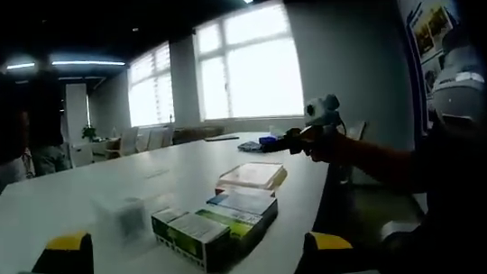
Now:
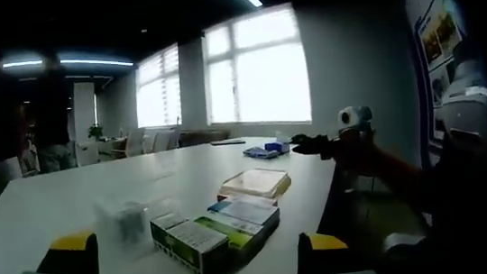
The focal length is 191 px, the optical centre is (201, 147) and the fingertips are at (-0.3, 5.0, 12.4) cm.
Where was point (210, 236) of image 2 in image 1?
[211, 227]
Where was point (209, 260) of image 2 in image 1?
[212, 251]
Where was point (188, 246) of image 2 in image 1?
[191, 237]
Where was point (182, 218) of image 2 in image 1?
[182, 211]
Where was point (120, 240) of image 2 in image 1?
[121, 235]
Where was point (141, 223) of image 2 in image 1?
[141, 218]
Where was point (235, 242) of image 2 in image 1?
[236, 232]
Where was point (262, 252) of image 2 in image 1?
[264, 241]
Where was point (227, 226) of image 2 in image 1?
[227, 217]
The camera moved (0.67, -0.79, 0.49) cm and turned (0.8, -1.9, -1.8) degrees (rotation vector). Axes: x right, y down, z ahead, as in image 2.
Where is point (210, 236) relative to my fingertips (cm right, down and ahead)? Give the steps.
Match in image 1: (211, 227)
Lens distortion: small
With the camera's turn undone = (211, 227) rotated by (-0.8, 1.9, 1.8) degrees = (215, 231)
Shift in x = 215 - 210 = 5 px, too small to triangulate
Depth by eye ≈ 23.9 cm
Right of the camera ≈ 1.2 cm
Down from the camera ≈ 12.1 cm
Offset = (right, down, depth) - fingertips = (1.2, 12.1, 23.9) - (-0.3, 5.0, 12.4) = (1.5, 7.1, 11.5) cm
Would the fingertips close on that exact spot? no
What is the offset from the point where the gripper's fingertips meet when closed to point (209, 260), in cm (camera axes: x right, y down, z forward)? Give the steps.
Match in image 1: (212, 251)
Lens distortion: too large to triangulate
Depth by eye ≈ 21.0 cm
Right of the camera ≈ 1.0 cm
Down from the camera ≈ 14.4 cm
Offset = (right, down, depth) - fingertips = (1.0, 14.4, 21.0) - (-0.3, 5.0, 12.4) = (1.3, 9.4, 8.6) cm
Would the fingertips close on that exact spot? no
